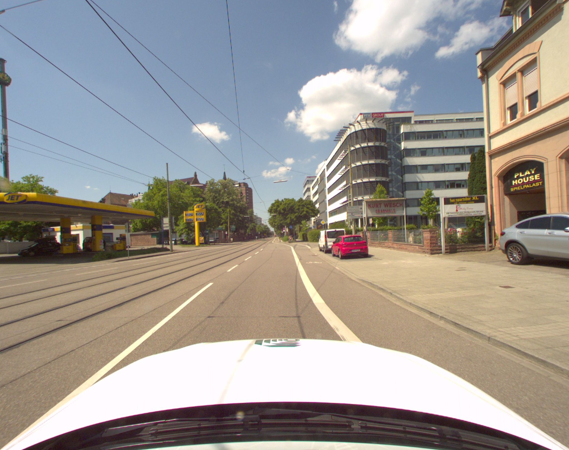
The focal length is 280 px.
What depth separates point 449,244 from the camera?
47.8 feet

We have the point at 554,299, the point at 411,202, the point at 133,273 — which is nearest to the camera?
the point at 554,299

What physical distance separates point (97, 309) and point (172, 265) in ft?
33.4

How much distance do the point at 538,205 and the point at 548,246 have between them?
7303 mm

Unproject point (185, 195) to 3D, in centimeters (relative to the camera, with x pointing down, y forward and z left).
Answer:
(-816, 7627, 2797)

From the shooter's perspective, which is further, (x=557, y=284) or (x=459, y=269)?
(x=459, y=269)

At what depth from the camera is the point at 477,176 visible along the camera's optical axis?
15279mm

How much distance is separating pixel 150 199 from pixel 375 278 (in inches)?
2984

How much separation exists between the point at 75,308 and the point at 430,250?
49.4ft

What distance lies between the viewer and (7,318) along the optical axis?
18.1ft

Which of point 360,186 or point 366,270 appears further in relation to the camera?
point 360,186

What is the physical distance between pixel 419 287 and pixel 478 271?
2.97 metres

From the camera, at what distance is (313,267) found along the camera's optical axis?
1341cm

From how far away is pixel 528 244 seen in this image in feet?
29.5

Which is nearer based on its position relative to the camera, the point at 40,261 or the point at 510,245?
the point at 510,245

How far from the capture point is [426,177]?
5257cm

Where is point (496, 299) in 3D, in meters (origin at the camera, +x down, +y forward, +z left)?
(1.47, 5.59, -4.19)

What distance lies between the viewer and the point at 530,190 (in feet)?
42.9

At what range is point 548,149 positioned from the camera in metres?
11.3

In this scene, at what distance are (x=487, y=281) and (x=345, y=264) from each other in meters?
7.14

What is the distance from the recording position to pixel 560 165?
1094 centimetres

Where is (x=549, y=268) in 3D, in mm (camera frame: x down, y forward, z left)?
(1262, 8265, -7632)

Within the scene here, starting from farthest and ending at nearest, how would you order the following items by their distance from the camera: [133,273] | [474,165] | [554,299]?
[474,165] → [133,273] → [554,299]
